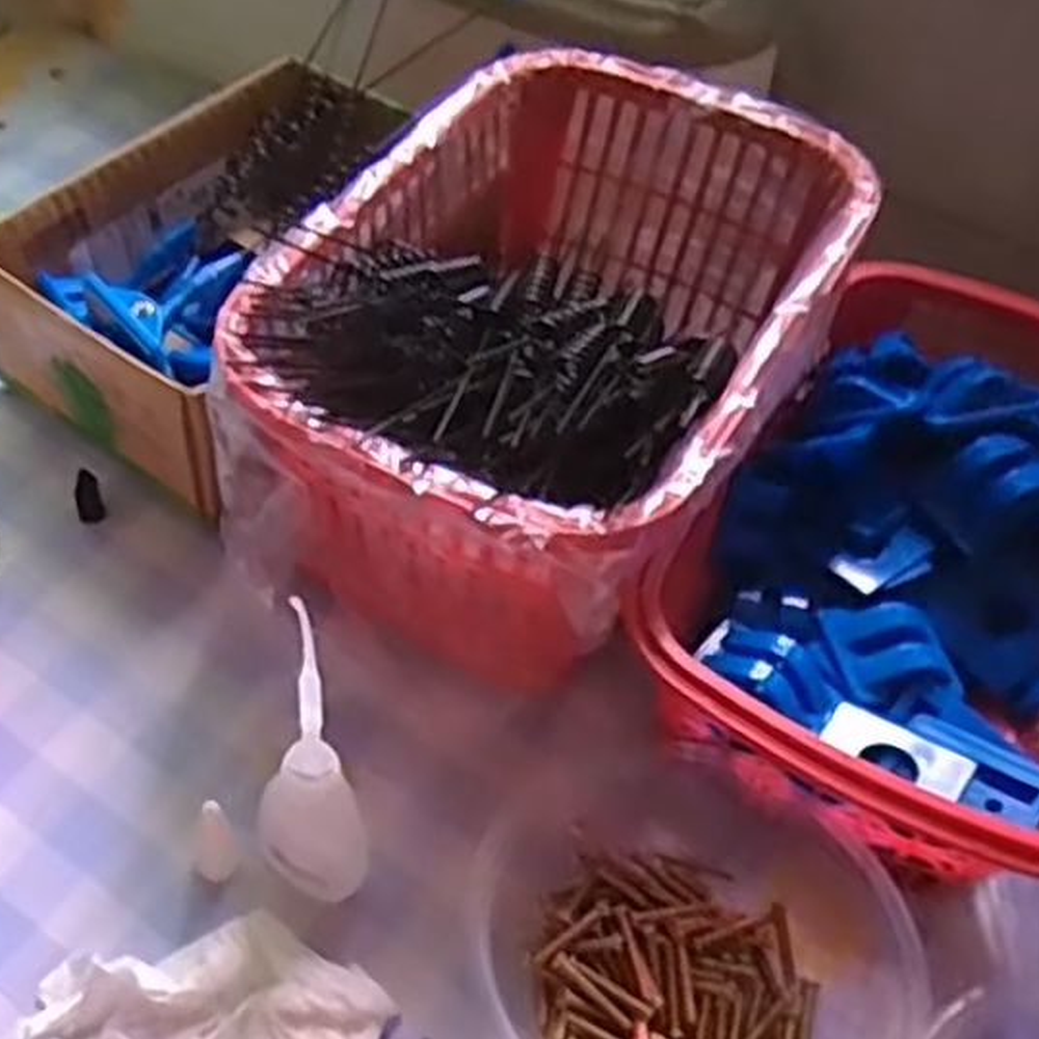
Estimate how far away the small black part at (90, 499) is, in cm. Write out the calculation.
Edge pixels: (80, 468), (95, 524)
Physical span ≈ 2.2 cm
Span in pixels = √((95 − 80)² + (524 − 468)²) = 58 px
Focal length ≈ 1200 px
Distance from the camera = focal length × physical span / span in pixels = 1200 × 2.2 / 58 = 45.5 cm
